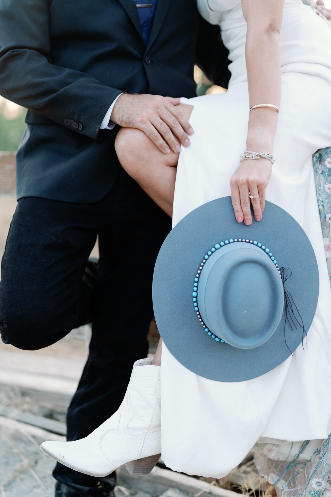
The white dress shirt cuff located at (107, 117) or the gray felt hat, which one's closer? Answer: gray felt hat
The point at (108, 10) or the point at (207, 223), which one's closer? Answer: point at (207, 223)
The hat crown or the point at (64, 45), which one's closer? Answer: hat crown
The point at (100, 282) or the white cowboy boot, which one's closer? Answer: white cowboy boot
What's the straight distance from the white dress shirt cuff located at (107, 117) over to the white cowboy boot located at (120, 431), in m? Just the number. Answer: 0.70
